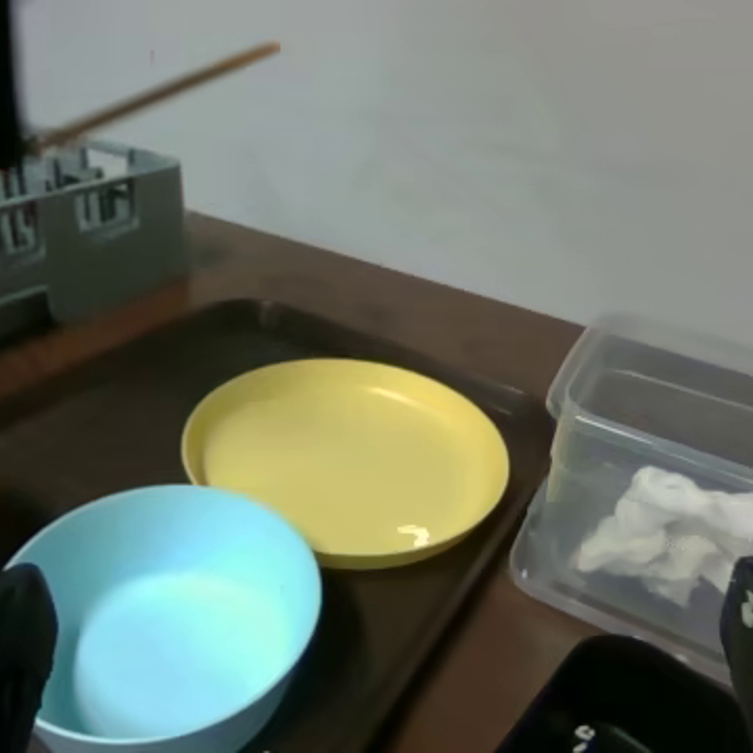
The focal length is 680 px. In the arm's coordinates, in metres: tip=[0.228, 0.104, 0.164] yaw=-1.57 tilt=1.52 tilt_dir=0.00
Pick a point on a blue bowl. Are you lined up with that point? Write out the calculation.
Blue bowl: pixel (178, 567)
Going straight down, the gripper lands: below the image
Offset right in the image ≈ -0.080 m
Offset up in the image ≈ 0.162 m
Image right, in the arm's axes = (cos(yaw), sin(yaw)) = (cos(-1.57), sin(-1.57)) = (0.001, -1.000)
Image up, in the arm's axes = (-sin(yaw), cos(yaw)) = (1.000, 0.001)
Move = offset right * image right + offset up * image up = -0.080 * (0.001, -1.000) + 0.162 * (1.000, 0.001) = (0.162, 0.080) m
New position = tip + move = (0.228, 0.104) + (0.162, 0.080) = (0.390, 0.184) m
Length of the move = sqrt(0.162^2 + 0.080^2) = 0.181 m
Lined up (within 0.02 m)? 0.181 >= 0.02, so no
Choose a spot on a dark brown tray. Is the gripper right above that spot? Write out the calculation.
Dark brown tray: pixel (76, 442)
Going straight down, the gripper lands: below the image
Offset right in the image ≈ -0.166 m
Offset up in the image ≈ 0.262 m
Image right, in the arm's axes = (cos(yaw), sin(yaw)) = (cos(-1.57), sin(-1.57)) = (0.001, -1.000)
Image up, in the arm's axes = (-sin(yaw), cos(yaw)) = (1.000, 0.001)
Move = offset right * image right + offset up * image up = -0.166 * (0.001, -1.000) + 0.262 * (1.000, 0.001) = (0.262, 0.166) m
New position = tip + move = (0.228, 0.104) + (0.262, 0.166) = (0.490, 0.270) m
Length of the move = sqrt(0.262^2 + 0.166^2) = 0.310 m
Lined up (within 0.02 m)? 0.310 >= 0.02, so no
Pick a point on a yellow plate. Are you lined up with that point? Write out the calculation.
Yellow plate: pixel (346, 440)
Going straight down, the gripper lands: below the image
Offset right in the image ≈ -0.009 m
Offset up in the image ≈ 0.283 m
Image right, in the arm's axes = (cos(yaw), sin(yaw)) = (cos(-1.57), sin(-1.57)) = (0.001, -1.000)
Image up, in the arm's axes = (-sin(yaw), cos(yaw)) = (1.000, 0.001)
Move = offset right * image right + offset up * image up = -0.009 * (0.001, -1.000) + 0.283 * (1.000, 0.001) = (0.283, 0.009) m
New position = tip + move = (0.228, 0.104) + (0.283, 0.009) = (0.511, 0.113) m
Length of the move = sqrt(0.283^2 + 0.009^2) = 0.283 m
Lined up (within 0.02 m)? 0.283 >= 0.02, so no
